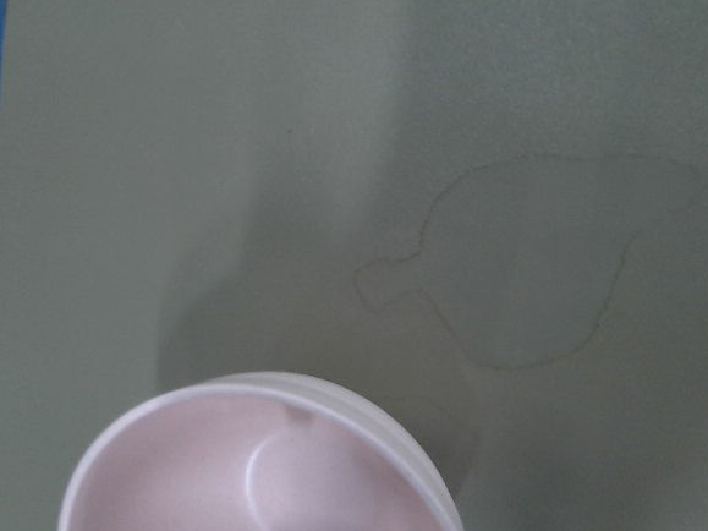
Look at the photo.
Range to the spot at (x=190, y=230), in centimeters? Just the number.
20.4
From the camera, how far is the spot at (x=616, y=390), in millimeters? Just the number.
179
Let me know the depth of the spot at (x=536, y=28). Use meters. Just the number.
0.169
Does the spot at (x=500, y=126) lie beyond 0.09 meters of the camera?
yes
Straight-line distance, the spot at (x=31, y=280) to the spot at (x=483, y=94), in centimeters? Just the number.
18.5
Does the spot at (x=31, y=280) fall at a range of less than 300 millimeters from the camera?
yes
